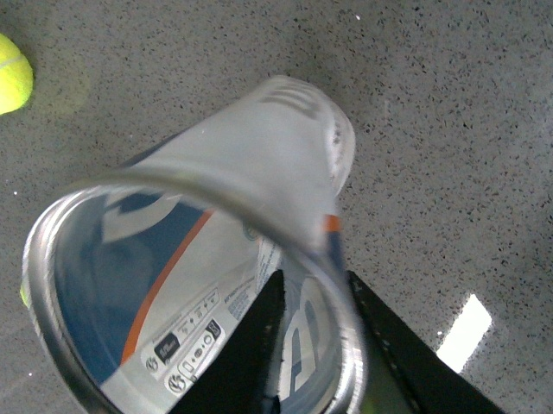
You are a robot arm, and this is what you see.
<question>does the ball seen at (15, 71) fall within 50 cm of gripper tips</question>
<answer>yes</answer>
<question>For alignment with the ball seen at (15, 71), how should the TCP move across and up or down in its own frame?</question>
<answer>left by 21.7 cm, then up by 3.0 cm</answer>
